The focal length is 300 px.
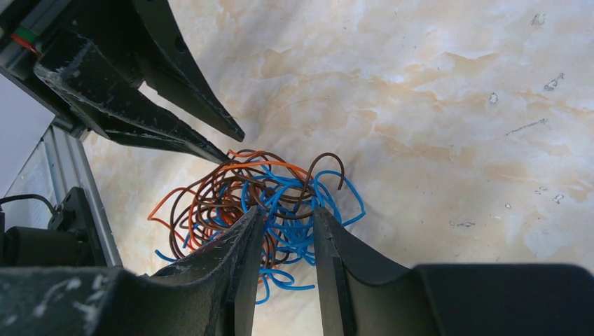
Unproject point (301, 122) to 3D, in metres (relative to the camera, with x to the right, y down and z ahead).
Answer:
(0.003, -0.035, 0.225)

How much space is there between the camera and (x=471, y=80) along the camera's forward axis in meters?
0.17

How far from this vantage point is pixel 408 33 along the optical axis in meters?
0.20

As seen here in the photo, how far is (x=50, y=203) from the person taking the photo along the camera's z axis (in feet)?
1.37

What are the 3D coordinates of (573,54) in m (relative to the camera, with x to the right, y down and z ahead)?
(0.134, -0.056, 0.145)

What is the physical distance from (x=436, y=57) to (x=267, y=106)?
0.13 meters

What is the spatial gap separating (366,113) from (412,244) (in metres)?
0.09

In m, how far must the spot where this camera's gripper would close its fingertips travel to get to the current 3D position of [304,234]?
0.04

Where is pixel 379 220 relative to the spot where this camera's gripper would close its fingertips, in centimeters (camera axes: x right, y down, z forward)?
(5.1, 0.8, 2.5)

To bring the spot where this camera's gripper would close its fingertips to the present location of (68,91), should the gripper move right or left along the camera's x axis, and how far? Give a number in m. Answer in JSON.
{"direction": "left", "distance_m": 0.088}

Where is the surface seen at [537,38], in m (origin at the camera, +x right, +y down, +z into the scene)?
(0.125, -0.069, 0.156)

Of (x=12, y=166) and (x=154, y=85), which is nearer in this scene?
(x=154, y=85)

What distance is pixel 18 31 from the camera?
0.11 metres

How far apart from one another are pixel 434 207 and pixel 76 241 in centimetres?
35.1

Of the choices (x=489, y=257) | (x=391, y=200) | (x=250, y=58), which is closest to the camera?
(x=489, y=257)

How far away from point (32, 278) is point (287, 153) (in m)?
0.19

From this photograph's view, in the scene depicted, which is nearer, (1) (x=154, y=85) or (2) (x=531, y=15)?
(2) (x=531, y=15)

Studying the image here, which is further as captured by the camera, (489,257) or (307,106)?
(307,106)

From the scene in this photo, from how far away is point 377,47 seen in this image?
207mm

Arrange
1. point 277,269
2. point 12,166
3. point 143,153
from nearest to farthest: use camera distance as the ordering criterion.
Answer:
point 277,269, point 143,153, point 12,166

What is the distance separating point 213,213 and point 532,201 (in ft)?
0.58

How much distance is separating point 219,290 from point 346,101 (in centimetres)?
17.1

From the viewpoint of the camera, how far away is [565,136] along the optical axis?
13.8 centimetres

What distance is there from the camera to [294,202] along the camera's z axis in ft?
0.64

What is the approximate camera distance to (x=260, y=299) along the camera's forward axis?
0.20 metres

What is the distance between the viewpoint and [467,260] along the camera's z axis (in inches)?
5.74

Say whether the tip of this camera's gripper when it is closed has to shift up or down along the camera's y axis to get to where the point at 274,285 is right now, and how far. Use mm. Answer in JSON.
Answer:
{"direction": "down", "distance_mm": 56}
